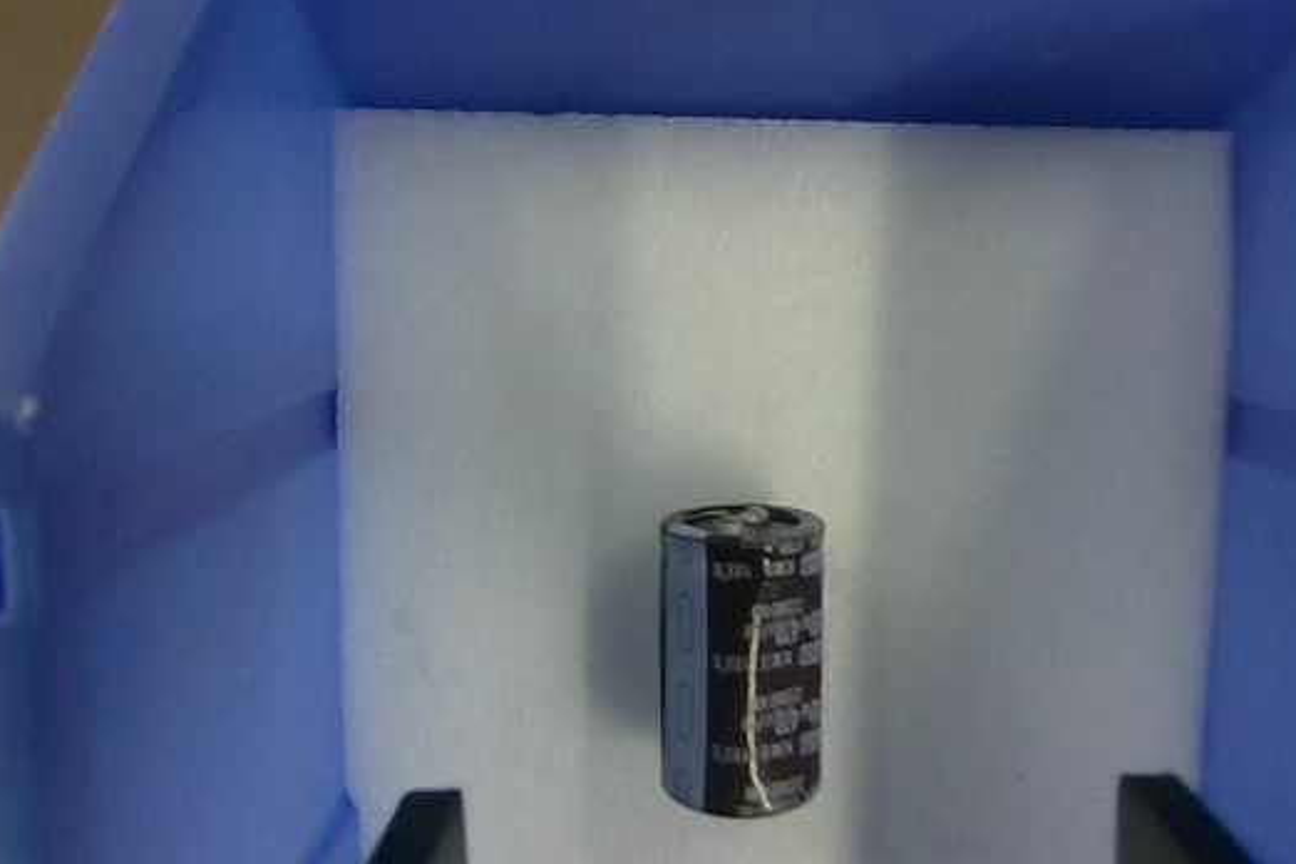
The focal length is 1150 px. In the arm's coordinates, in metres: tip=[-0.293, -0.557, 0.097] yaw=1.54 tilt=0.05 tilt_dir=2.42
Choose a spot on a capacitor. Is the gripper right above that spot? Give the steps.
Capacitor: pixel (738, 564)
Going straight down, the gripper lands at: (760, 713)
Error right in the picture ≈ -0.004 m
Error up in the picture ≈ 0.027 m
Picture right, in the arm's axes = (cos(yaw), sin(yaw)) = (cos(1.54), sin(1.54)) = (0.031, 1.000)
Picture up, in the arm's axes = (-sin(yaw), cos(yaw)) = (-1.000, 0.031)
Move = error right × picture right + error up × picture up = -0.004 × (0.031, 1.000) + 0.027 × (-1.000, 0.031) = (-0.027, -0.003) m
Target = tip + move = (-0.293, -0.557) + (-0.027, -0.003) = (-0.320, -0.560) m
Length of the move = √((-0.027)² + (-0.003)²) = 0.027 m
Lined up (within 0.02 m)? 0.027 ≥ 0.02, so no
